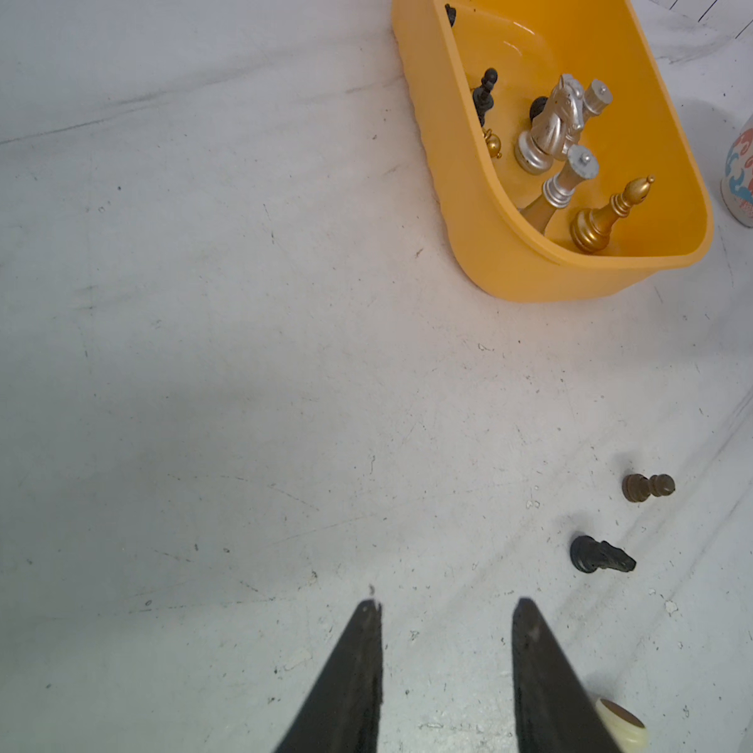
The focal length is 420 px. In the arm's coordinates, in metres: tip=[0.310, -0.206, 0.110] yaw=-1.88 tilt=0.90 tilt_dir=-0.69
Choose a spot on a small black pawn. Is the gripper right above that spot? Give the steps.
Small black pawn: pixel (590, 553)
Where the gripper would land: (340, 583)
Offset right in the image: about 0.124 m
Offset up in the image: about 0.010 m
Image right, in the arm's axes = (cos(yaw), sin(yaw)) = (cos(-1.88), sin(-1.88)) = (-0.304, -0.953)
Image up, in the arm's axes = (-sin(yaw), cos(yaw)) = (0.953, -0.304)
Move = offset right * image right + offset up * image up = 0.124 * (-0.304, -0.953) + 0.010 * (0.953, -0.304) = (-0.028, -0.121) m
Goal = tip + move = (0.310, -0.206) + (-0.028, -0.121) = (0.282, -0.327) m
Length of the move = sqrt((-0.028)^2 + (-0.121)^2) = 0.124 m
Lined up (within 0.02 m)? 0.124 >= 0.02, so no
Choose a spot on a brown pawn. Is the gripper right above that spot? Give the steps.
Brown pawn: pixel (640, 487)
Where the gripper would land: (340, 583)
Offset right in the image: about 0.166 m
Offset up in the image: about 0.042 m
Image right, in the arm's axes = (cos(yaw), sin(yaw)) = (cos(-1.88), sin(-1.88)) = (-0.304, -0.953)
Image up, in the arm's axes = (-sin(yaw), cos(yaw)) = (0.953, -0.304)
Move = offset right * image right + offset up * image up = 0.166 * (-0.304, -0.953) + 0.042 * (0.953, -0.304) = (-0.010, -0.171) m
Goal = tip + move = (0.310, -0.206) + (-0.010, -0.171) = (0.300, -0.377) m
Length of the move = sqrt((-0.010)^2 + (-0.171)^2) = 0.171 m
Lined up (within 0.02 m)? 0.171 >= 0.02, so no
